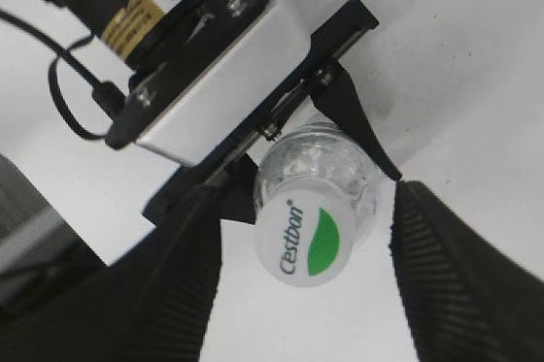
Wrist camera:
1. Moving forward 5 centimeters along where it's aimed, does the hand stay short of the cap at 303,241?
No.
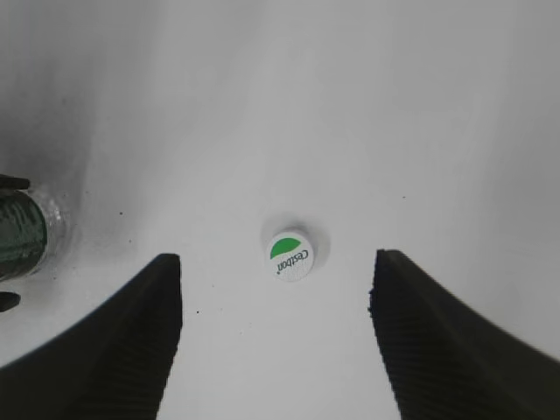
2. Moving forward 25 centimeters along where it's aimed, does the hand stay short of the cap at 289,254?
No.
